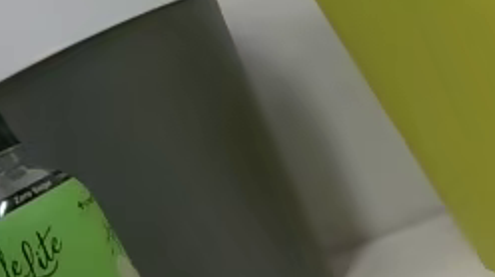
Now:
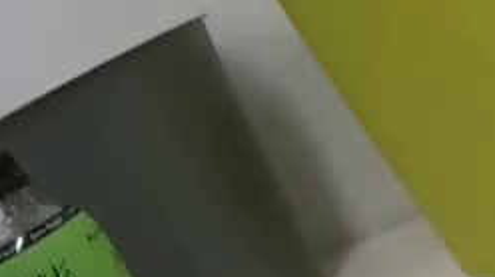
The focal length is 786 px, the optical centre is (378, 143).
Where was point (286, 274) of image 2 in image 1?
[295, 267]
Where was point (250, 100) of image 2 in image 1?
[263, 88]
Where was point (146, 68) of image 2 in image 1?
[153, 39]
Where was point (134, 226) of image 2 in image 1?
[134, 206]
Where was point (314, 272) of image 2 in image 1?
[325, 268]
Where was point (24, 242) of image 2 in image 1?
[8, 206]
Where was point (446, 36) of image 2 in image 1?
out of view
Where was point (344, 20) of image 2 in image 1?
out of view
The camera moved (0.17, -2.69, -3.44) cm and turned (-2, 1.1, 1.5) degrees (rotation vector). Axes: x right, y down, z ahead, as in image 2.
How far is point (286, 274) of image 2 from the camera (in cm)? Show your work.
Same point in image 1: (295, 267)
Lens distortion: small
Corrected for the turn = (295, 267) rotated by (2, -1.1, -1.5) degrees = (283, 242)
Disparity in y = 242 - 274 = -32 px
Pixels from centre = 242 - 143 = 99 px
Depth = (focal length * move down - pixels from centre * move ahead) / disparity = (786 * (-2.69) - 99 * (-3.44)) / (-32) = (-2114.34 - (-340.56)) / (-32) = -1773.78 / (-32) = 55.4 cm
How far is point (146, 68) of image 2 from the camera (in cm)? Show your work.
Same point in image 1: (153, 39)
Lens distortion: small
Corrected for the turn = (153, 39) rotated by (2, -1.1, -1.5) degrees = (132, 16)
Disparity in y = 16 - 68 = -52 px
Pixels from centre = 16 - 143 = -127 px
Depth = (focal length * move down - pixels from centre * move ahead) / disparity = (786 * (-2.69) - (-127) * (-3.44)) / (-52) = (-2114.34 - 436.88) / (-52) = -2551.22 / (-52) = 49.1 cm
